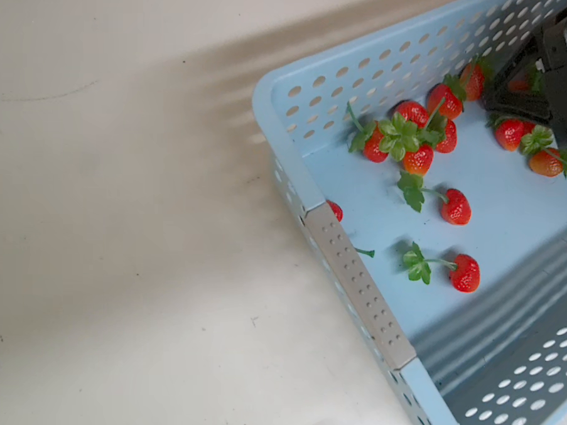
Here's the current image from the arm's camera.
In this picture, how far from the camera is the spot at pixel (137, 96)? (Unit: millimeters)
approximately 305 mm
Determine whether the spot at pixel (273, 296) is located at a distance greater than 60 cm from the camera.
no
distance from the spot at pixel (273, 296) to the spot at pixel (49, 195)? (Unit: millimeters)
approximately 135 mm
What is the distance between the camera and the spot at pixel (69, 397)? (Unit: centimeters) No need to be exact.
approximately 24 cm
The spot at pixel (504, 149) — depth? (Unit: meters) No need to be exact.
approximately 0.32 m
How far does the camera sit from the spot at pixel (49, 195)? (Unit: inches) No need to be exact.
approximately 11 in
